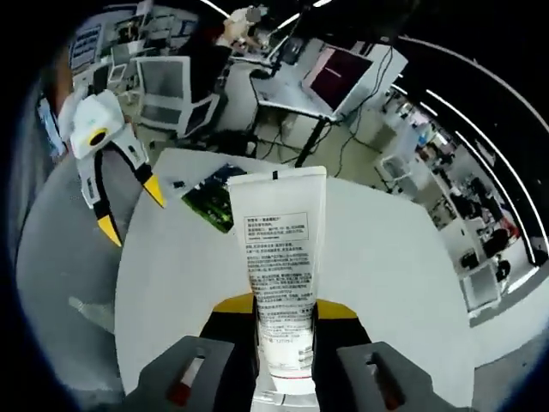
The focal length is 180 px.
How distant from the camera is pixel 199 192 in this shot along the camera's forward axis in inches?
12.70

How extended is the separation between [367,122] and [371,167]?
1.029 meters

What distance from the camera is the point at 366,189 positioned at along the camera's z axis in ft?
1.924

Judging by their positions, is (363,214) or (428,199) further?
(428,199)

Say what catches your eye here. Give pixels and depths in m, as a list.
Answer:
- white tube (277, 273): 0.090 m

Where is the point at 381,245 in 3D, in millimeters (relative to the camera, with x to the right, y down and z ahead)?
(258, 82, 438)

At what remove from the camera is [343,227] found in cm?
42.1

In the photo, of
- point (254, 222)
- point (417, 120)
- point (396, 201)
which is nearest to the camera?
point (254, 222)

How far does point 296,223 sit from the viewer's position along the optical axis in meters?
0.083

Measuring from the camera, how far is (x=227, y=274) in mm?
259

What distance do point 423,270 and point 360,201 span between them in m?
0.331

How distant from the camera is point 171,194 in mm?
296

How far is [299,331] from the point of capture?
9.4 centimetres

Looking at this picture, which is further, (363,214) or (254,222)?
(363,214)

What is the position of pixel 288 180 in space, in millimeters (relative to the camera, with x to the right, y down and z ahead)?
(1, -15, 79)

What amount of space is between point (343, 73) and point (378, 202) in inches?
18.12

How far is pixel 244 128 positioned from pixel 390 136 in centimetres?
284.6

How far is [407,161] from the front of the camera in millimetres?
1567
